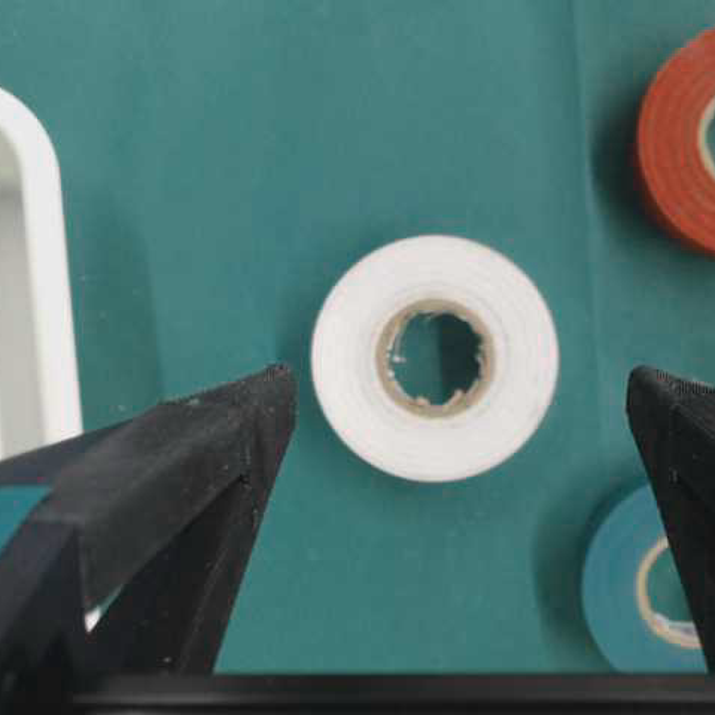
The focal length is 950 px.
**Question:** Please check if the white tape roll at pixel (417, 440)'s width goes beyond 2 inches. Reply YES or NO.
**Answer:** YES

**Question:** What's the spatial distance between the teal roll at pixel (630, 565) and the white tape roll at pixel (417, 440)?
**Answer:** about 3.1 inches

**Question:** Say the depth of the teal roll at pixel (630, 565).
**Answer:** about 11.8 inches

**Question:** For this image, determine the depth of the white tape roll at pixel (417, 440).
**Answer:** about 11.8 inches

